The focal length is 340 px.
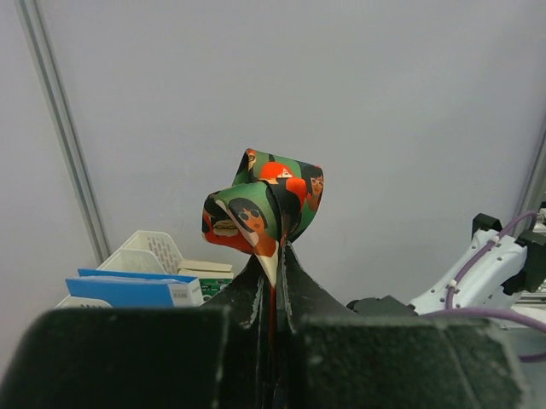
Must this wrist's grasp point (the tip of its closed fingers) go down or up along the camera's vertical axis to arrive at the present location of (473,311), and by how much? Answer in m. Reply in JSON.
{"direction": "down", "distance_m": 0.115}

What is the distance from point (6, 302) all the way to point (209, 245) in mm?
412

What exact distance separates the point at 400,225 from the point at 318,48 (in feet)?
1.433

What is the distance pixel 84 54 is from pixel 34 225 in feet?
1.169

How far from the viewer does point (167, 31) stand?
63.8 cm

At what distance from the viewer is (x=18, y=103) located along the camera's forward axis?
0.622 metres

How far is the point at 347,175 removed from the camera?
74.4 centimetres

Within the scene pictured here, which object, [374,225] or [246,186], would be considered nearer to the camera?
[246,186]

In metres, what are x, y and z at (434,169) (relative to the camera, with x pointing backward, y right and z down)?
(-0.727, 0.342, -0.080)

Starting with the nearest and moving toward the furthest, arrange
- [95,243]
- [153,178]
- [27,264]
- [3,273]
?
[3,273] < [27,264] < [153,178] < [95,243]

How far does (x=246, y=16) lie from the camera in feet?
2.027

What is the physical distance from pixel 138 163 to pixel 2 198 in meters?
0.257

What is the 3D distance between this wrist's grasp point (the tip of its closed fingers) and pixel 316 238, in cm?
68.0

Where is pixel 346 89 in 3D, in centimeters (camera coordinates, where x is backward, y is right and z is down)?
(-66.3, 13.7, -23.1)

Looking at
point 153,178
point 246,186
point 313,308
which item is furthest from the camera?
point 153,178

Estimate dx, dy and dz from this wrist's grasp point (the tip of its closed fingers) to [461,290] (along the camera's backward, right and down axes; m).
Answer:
(-0.274, 0.235, 0.090)

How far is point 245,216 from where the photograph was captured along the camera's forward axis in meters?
0.113

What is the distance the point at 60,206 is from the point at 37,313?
0.225 m

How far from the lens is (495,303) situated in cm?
49.9

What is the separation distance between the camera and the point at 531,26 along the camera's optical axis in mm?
600

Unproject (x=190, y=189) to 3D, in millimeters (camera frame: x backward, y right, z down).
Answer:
(-785, -204, -38)

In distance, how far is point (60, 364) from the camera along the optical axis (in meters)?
0.031

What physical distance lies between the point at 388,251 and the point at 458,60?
441 mm

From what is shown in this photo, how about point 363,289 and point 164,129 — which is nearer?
point 164,129

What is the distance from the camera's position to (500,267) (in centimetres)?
43.1

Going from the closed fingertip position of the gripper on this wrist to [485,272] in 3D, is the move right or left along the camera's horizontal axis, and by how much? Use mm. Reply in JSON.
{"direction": "right", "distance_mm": 271}

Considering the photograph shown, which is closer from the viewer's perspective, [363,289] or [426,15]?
[426,15]
